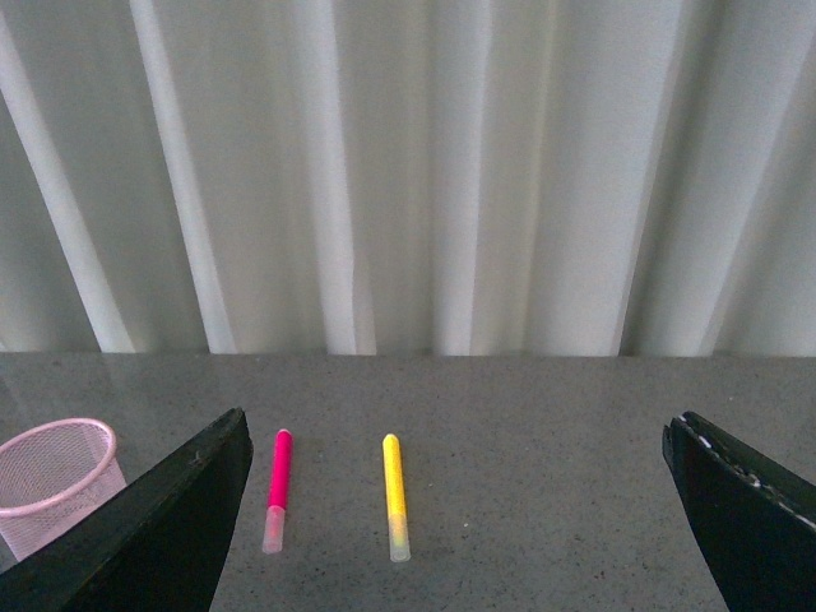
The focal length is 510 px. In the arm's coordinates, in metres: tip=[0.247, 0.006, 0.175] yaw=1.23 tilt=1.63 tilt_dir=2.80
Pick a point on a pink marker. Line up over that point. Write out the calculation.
Pink marker: pixel (276, 491)
Spot straight below the gripper: below the picture
Offset right in the picture ≈ -0.132 m
Offset up in the picture ≈ 0.245 m
Picture right, in the arm's axes = (cos(yaw), sin(yaw)) = (cos(1.23), sin(1.23)) = (0.334, 0.942)
Picture up, in the arm's axes = (-sin(yaw), cos(yaw)) = (-0.942, 0.334)
Move = offset right × picture right + offset up × picture up = -0.132 × (0.334, 0.942) + 0.245 × (-0.942, 0.334) = (-0.275, -0.043) m
New position = tip + move = (0.247, 0.006) + (-0.275, -0.043) = (-0.028, -0.037) m
Length of the move = √((-0.275)² + (-0.043)²) = 0.278 m
Lined up before moving (within 0.02 m)? 0.278 ≥ 0.02, so no
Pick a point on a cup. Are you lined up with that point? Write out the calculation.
Cup: pixel (58, 478)
Spot straight below the gripper: below the picture
Offset right in the picture ≈ -0.291 m
Offset up in the picture ≈ 0.214 m
Picture right, in the arm's axes = (cos(yaw), sin(yaw)) = (cos(1.23), sin(1.23)) = (0.334, 0.942)
Picture up, in the arm's axes = (-sin(yaw), cos(yaw)) = (-0.942, 0.334)
Move = offset right × picture right + offset up × picture up = -0.291 × (0.334, 0.942) + 0.214 × (-0.942, 0.334) = (-0.299, -0.203) m
New position = tip + move = (0.247, 0.006) + (-0.299, -0.203) = (-0.052, -0.197) m
Length of the move = √((-0.299)² + (-0.203)²) = 0.361 m
Lined up (within 0.02 m)? 0.361 ≥ 0.02, so no
